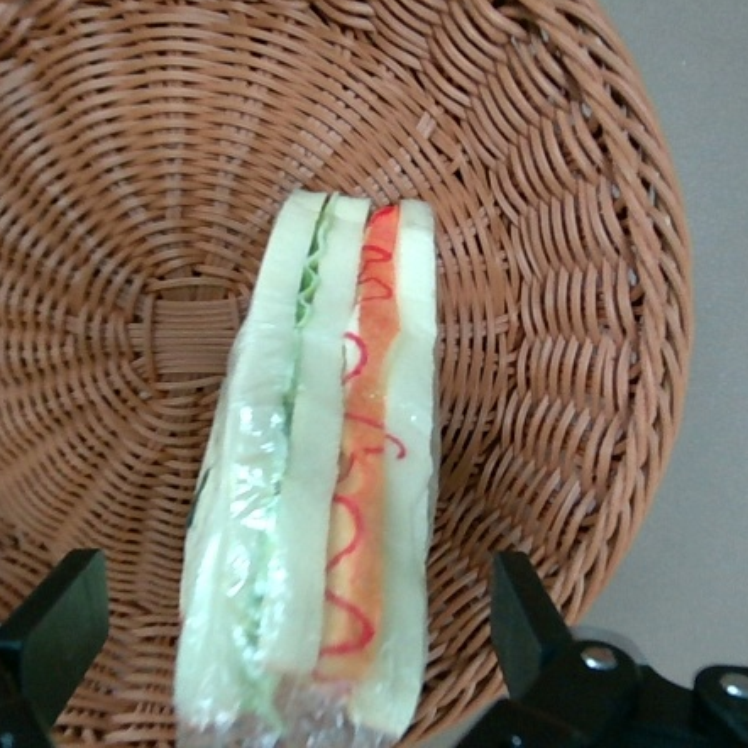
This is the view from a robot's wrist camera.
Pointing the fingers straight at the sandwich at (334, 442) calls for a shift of 1 centimetre to the right and 3 centimetres up.
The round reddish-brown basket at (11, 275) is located 14 centimetres from the end effector's fingertips.
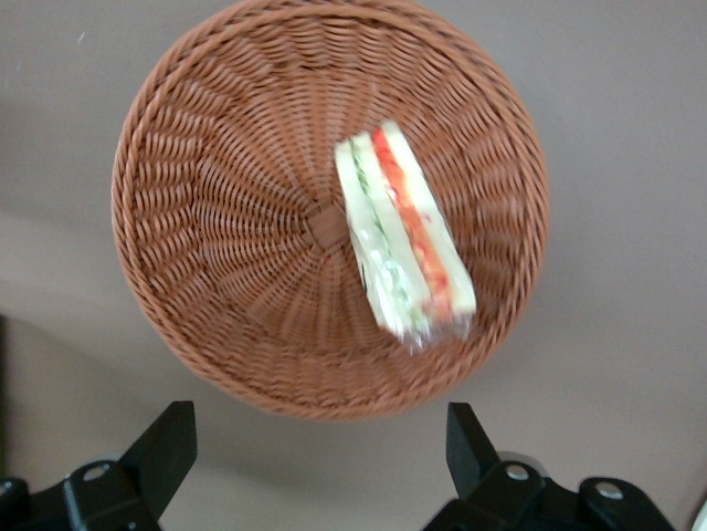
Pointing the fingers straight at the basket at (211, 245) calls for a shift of 10 centimetres to the left and 4 centimetres up.
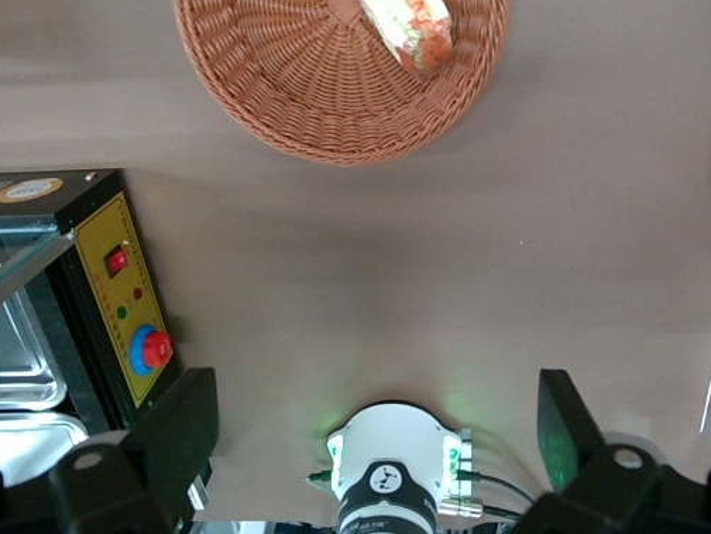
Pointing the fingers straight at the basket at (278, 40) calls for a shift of 13 centimetres to the left and 15 centimetres up.
